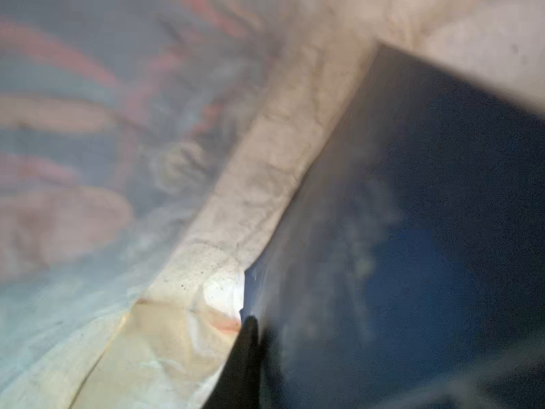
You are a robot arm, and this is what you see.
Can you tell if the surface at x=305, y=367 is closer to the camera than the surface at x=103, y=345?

yep

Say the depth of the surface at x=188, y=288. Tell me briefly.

Along the camera's viewing axis, the surface at x=188, y=288 is 0.198 m out.

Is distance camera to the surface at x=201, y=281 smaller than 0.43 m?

yep

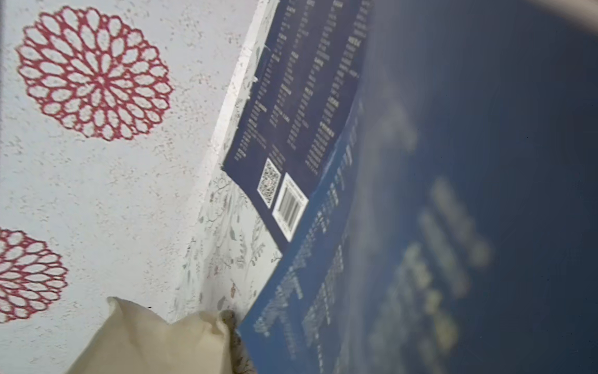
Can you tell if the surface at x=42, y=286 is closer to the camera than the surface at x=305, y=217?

nope

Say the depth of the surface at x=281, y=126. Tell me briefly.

Along the camera's viewing axis, the surface at x=281, y=126 is 0.247 m out.

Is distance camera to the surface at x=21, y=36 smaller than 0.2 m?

nope

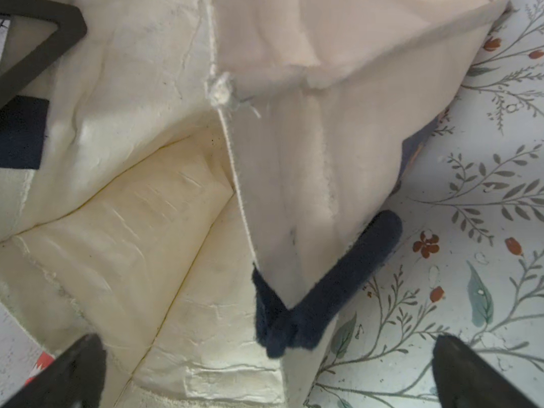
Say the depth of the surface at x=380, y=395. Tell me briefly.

Along the camera's viewing axis, the surface at x=380, y=395 is 0.222 m out.

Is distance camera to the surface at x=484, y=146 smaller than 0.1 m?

nope

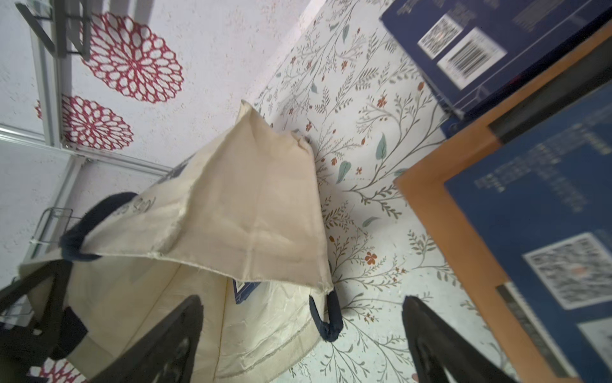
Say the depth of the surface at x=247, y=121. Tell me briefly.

Along the camera's viewing axis, the surface at x=247, y=121 is 0.313 m out.

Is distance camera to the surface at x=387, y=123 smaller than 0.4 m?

yep

